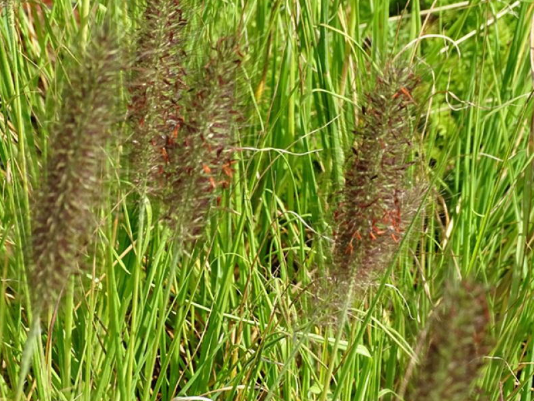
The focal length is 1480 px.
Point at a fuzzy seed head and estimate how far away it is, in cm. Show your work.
Position in the image: (73, 173)
Opposite edges: (42, 309), (102, 32)
Size in the image = √((102 - 42)² + (309 - 32)²) = 283 px
Real size ≈ 12.5 cm
Depth = focal length · real size / size in the image = 1480 · 12.5 / 283 = 65.4 cm
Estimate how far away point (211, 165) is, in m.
0.78
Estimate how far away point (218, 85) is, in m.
0.77
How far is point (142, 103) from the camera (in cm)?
80.5
